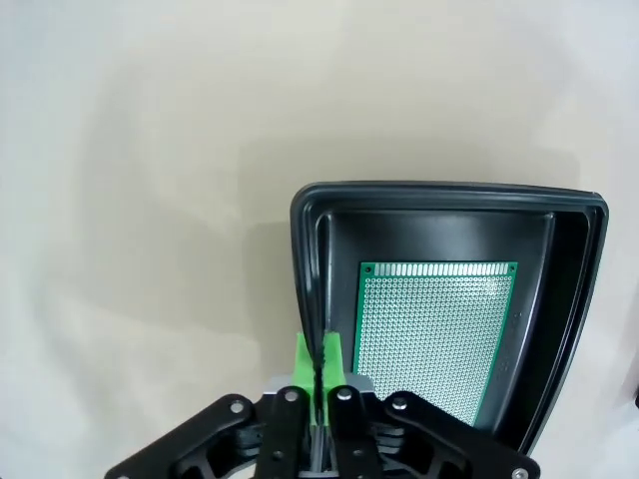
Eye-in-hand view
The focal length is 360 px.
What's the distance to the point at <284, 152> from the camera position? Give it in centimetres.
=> 14.2 cm
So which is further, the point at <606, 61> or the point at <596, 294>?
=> the point at <596, 294>
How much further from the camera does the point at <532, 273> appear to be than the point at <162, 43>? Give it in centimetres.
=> 3.7 cm
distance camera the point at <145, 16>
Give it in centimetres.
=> 12.1 cm
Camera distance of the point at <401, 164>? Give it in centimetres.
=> 14.6 cm
